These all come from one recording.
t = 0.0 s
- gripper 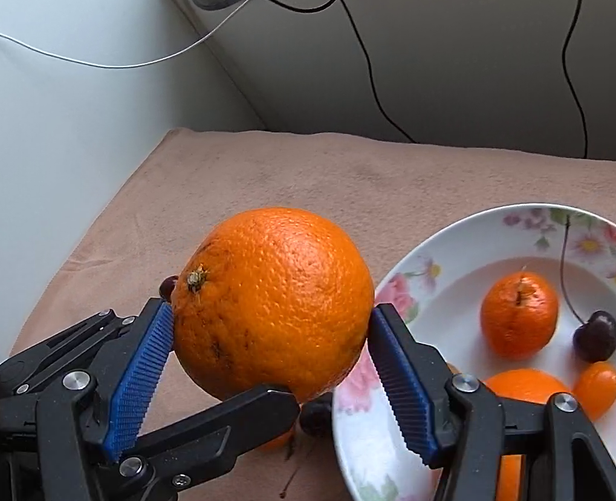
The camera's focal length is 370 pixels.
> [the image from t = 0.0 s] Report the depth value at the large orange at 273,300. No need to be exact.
~10 cm
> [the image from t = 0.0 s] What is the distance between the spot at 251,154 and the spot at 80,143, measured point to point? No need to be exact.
~23 cm
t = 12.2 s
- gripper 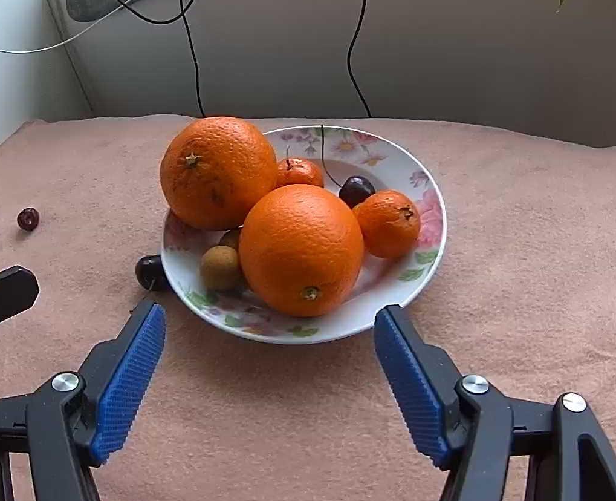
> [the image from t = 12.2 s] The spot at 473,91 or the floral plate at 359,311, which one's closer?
the floral plate at 359,311
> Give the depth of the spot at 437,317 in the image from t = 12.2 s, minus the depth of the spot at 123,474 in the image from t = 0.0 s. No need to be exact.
13 cm
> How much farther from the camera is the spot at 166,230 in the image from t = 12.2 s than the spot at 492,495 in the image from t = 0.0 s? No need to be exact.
18 cm
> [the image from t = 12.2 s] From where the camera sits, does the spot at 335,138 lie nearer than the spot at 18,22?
yes
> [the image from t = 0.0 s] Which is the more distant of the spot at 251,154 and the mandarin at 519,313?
the spot at 251,154
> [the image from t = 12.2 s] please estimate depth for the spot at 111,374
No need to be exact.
~7 cm
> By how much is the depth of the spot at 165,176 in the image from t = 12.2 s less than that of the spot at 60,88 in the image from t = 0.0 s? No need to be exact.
14 cm
